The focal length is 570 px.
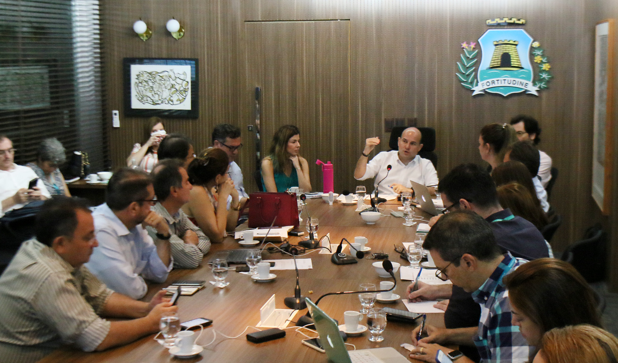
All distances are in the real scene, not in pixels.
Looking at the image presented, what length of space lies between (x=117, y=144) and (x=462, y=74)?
420 centimetres

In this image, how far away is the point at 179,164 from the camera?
3.25m

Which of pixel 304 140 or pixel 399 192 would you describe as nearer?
pixel 399 192

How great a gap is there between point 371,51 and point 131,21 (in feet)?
9.51

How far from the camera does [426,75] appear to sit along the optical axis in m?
6.43

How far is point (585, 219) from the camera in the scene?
6242 millimetres

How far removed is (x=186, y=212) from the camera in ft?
12.3

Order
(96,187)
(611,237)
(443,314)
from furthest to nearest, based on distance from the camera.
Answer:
(96,187) > (611,237) > (443,314)

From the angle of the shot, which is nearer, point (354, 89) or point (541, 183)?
point (541, 183)

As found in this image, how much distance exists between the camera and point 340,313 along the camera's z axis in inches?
93.4

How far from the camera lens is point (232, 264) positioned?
3.12 meters

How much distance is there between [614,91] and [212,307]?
4.20 m

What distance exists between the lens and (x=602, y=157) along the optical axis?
5488 mm

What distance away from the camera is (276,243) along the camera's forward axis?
145 inches

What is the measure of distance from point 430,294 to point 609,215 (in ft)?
10.8

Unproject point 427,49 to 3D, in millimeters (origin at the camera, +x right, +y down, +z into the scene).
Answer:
(1331, -1475, 6398)

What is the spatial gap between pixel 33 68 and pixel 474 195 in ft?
15.6

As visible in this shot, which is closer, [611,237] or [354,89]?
[611,237]

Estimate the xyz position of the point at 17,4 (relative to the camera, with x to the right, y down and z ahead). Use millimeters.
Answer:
(-2822, -1714, 5543)

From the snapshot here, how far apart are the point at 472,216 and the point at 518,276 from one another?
549 mm

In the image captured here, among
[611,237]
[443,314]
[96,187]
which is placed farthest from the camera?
[96,187]

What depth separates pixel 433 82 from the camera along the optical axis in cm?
643

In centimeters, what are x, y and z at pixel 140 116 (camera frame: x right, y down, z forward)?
(-206, -80, 698)
